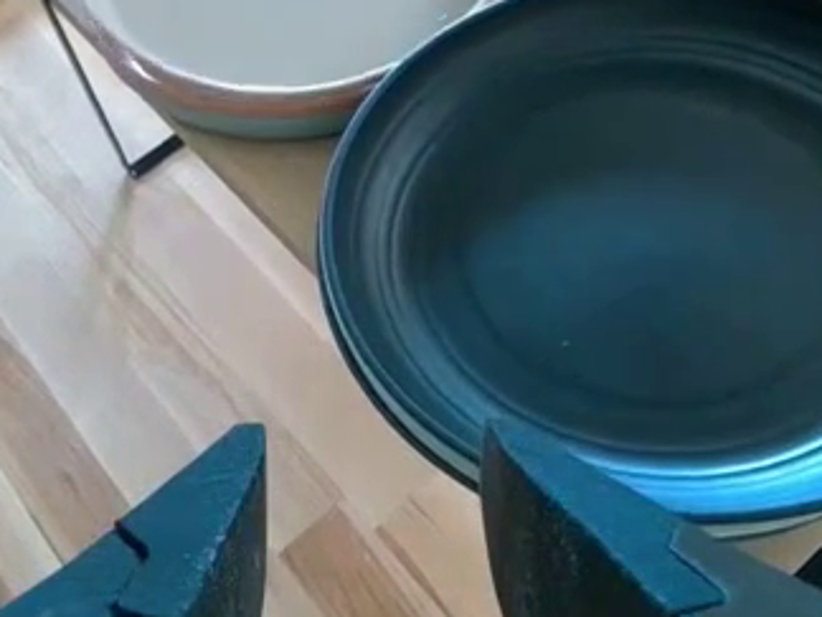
### Determine the left-right offset of the black plate at column 691, row 239 from the fingertips.
11.0 cm right.

### How far forward is the black plate at column 691, row 239, measured from the fingertips along where the gripper points?
15.0 cm.

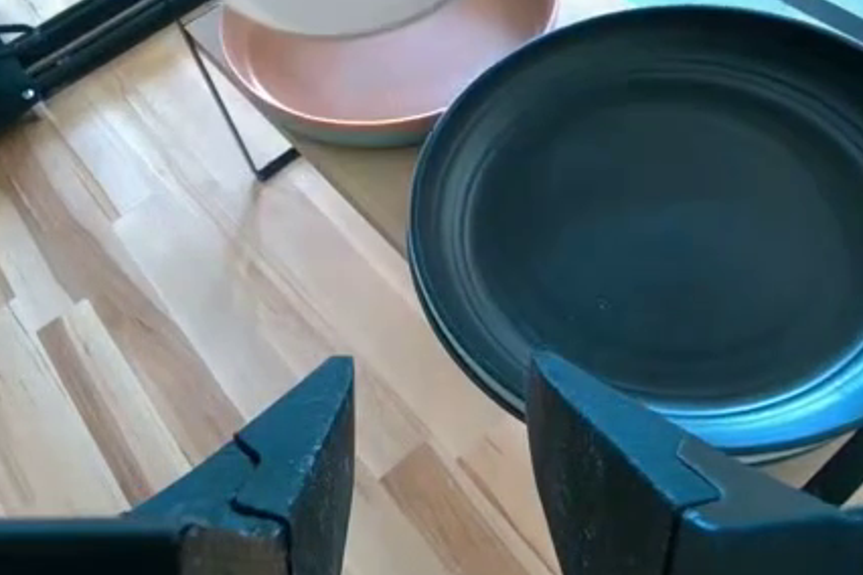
### Determine the left-right offset of the peach-pink plate at column 389, row 77 from the fingertips.
0.7 cm left.

### How far forward is the peach-pink plate at column 389, row 77, measured from the fingertips along where the gripper points?
28.4 cm.

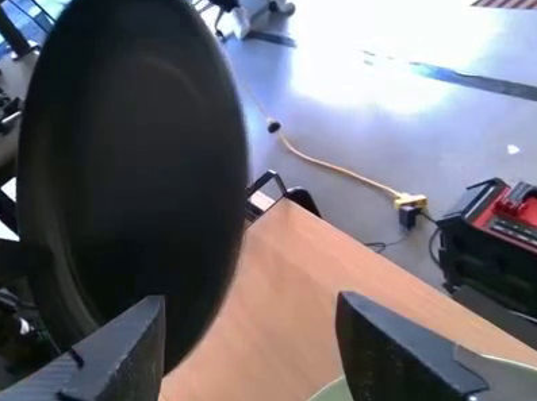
### Determine the left-right offset of the black plate at column 134, row 169 from the fingertips.
5.1 cm left.

### How far forward is the black plate at column 134, row 169, measured from the fingertips along where the gripper points?
13.7 cm.

